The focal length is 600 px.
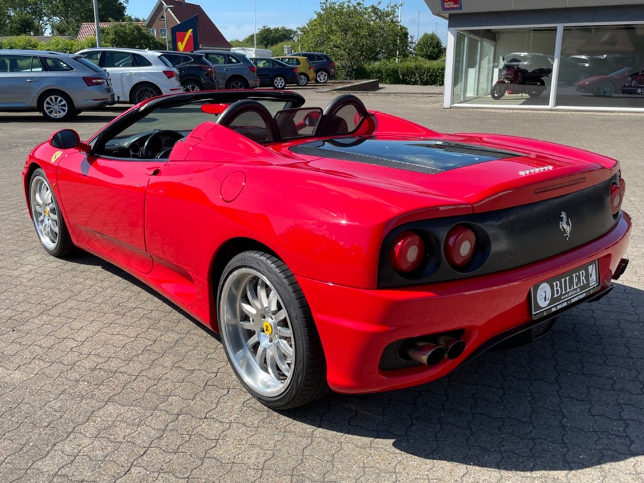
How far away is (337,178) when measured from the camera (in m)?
2.47

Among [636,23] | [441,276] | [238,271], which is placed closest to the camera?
[441,276]

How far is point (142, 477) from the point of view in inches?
90.5

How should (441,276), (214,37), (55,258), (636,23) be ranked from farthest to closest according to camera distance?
1. (214,37)
2. (636,23)
3. (55,258)
4. (441,276)

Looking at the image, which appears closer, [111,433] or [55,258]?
[111,433]

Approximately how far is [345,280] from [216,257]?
89 centimetres

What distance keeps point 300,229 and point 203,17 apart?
77.8m

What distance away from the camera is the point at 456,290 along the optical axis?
2.22 meters

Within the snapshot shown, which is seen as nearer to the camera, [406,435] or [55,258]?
[406,435]

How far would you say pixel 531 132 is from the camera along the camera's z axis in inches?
513

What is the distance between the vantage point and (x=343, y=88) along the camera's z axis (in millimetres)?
25594

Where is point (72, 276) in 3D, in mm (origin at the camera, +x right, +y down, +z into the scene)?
(-1826, 258, 4422)

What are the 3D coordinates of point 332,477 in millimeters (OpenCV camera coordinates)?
(39, 890, 2279)

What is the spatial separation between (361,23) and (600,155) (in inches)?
1456

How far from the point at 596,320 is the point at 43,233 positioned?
413cm

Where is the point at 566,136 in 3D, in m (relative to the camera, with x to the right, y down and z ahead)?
(4.99, -2.14, 12.31)

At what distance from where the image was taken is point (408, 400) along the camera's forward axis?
2.80m

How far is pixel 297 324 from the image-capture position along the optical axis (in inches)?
93.7

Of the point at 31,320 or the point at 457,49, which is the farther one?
the point at 457,49

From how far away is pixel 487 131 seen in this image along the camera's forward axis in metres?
13.3

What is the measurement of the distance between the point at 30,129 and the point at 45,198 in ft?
33.5

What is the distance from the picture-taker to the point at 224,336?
2.90m

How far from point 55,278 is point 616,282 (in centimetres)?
397
